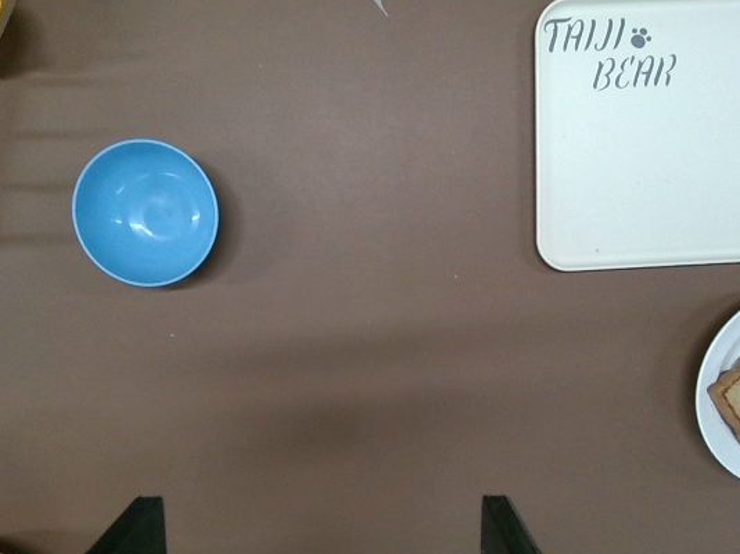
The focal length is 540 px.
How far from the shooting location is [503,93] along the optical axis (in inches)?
21.41

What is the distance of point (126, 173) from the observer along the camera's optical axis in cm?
50.8

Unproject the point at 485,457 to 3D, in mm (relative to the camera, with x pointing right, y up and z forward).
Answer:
(125, -196, 573)

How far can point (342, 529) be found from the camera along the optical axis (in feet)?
1.885

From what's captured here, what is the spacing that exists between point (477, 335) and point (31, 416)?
481mm

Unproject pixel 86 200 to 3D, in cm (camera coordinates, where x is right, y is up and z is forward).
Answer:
(-26.2, 7.1, 49.3)

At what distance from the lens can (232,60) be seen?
1.745ft

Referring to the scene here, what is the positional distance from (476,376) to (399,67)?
12.73 inches

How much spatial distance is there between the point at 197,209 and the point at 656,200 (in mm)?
464

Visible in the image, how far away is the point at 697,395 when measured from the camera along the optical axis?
0.547 m

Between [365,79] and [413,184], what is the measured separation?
11.3cm

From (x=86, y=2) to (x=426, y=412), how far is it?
1.741 ft

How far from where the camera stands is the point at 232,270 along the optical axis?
54.8 cm

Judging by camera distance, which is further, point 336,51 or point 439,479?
point 439,479

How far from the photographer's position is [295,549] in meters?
0.575

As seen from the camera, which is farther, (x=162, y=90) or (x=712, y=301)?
(x=712, y=301)

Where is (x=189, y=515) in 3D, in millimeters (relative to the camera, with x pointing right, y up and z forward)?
(-198, -262, 568)

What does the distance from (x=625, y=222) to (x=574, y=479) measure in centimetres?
28.2

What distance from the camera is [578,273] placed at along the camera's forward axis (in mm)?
561

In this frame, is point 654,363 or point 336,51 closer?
point 336,51

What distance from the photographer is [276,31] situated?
1.743 feet
